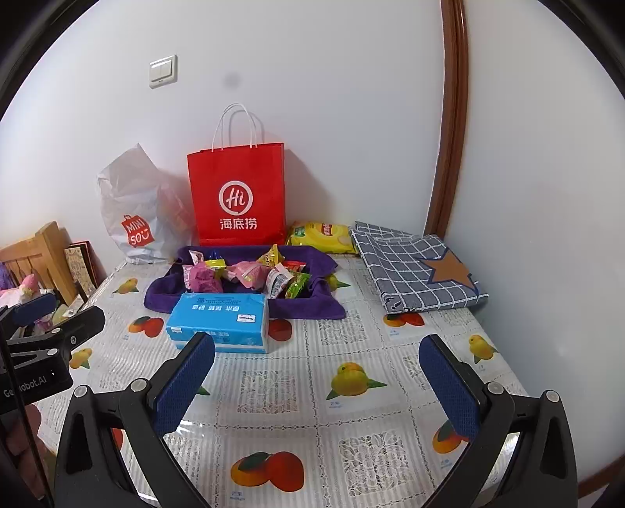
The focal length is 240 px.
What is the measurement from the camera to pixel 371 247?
0.55m

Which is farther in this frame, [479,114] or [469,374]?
[479,114]

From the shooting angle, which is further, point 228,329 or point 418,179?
point 418,179

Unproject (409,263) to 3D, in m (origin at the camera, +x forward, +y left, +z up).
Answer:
(0.561, -0.224, 0.008)

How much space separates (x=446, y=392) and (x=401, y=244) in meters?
0.61

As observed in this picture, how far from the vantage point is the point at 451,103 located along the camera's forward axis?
0.47 meters

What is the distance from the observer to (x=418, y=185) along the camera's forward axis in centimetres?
65.2

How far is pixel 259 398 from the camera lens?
0.28 meters

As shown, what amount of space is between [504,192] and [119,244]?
0.97 metres

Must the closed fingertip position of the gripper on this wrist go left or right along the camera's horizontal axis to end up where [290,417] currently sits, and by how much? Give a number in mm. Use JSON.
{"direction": "left", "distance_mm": 35}

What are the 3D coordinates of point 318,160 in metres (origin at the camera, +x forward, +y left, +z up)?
(0.593, -0.002, 0.278)

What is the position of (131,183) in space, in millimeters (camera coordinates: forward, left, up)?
(405, 426, 191)

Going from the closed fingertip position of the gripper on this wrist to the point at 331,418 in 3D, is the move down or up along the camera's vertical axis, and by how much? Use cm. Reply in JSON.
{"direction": "down", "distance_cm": 15.2}

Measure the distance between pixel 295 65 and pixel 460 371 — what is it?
65.8 centimetres

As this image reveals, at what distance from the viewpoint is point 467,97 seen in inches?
17.33

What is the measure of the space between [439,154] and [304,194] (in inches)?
16.60

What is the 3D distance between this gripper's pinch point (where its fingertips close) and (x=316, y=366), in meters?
0.23

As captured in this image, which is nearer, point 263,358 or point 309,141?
point 263,358

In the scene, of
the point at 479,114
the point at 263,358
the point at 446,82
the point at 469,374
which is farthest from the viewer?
the point at 446,82

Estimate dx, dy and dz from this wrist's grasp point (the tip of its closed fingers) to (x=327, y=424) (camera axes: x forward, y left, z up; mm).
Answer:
(118, -10, -156)

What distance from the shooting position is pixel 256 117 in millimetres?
509

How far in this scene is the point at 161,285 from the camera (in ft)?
1.37

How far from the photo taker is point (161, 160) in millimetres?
524

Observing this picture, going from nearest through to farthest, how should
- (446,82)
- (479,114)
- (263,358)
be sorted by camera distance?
1. (263,358)
2. (479,114)
3. (446,82)

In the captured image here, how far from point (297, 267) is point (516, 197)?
502mm

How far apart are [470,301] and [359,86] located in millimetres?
578

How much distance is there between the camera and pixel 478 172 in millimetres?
479
